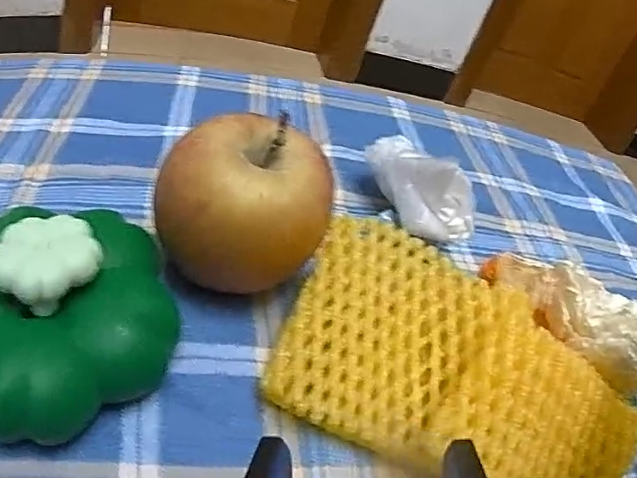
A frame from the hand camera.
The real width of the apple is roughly 6.4 centimetres.
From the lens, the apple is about 16.7 centimetres away.
